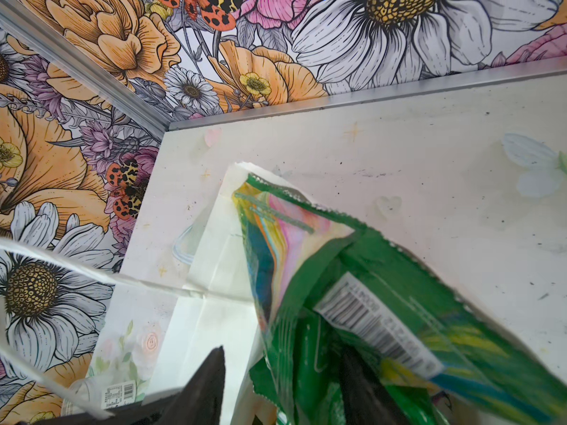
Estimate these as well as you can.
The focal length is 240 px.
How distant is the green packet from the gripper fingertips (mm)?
41
